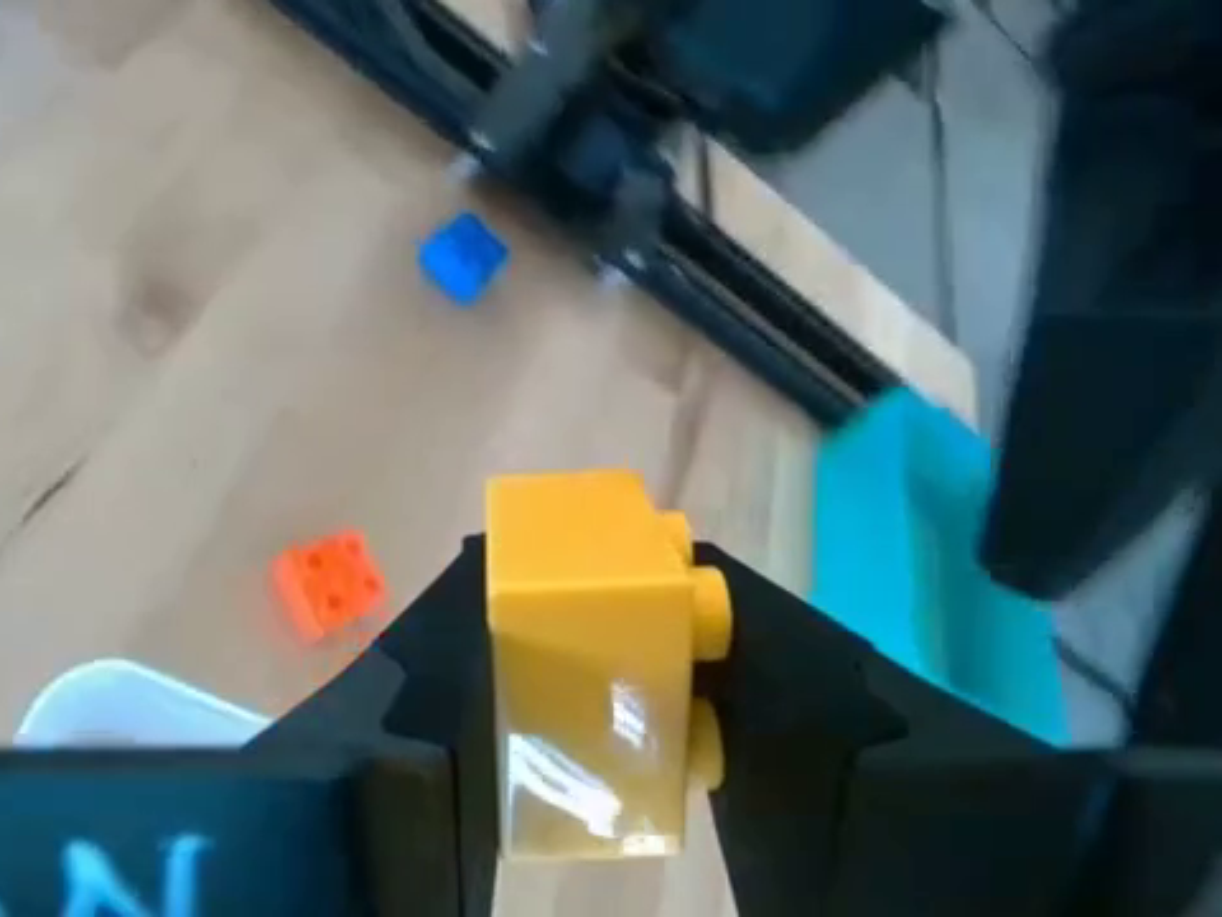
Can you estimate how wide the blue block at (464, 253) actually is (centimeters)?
About 3.9 cm.
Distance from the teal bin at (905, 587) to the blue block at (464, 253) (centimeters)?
About 27.7 cm.
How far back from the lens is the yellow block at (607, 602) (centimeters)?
About 8.2 cm.
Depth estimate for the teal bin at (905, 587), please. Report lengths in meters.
About 0.417 m.
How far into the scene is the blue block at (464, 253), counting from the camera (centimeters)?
About 41.3 cm.
